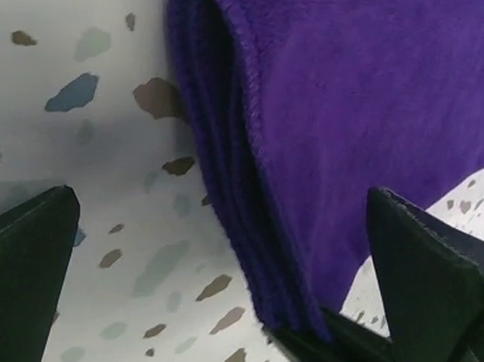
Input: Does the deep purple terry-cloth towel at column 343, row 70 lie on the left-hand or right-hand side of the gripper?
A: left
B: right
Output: B
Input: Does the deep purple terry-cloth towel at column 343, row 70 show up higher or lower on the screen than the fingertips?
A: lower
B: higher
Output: B
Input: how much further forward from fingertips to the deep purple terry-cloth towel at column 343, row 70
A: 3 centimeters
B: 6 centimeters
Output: B
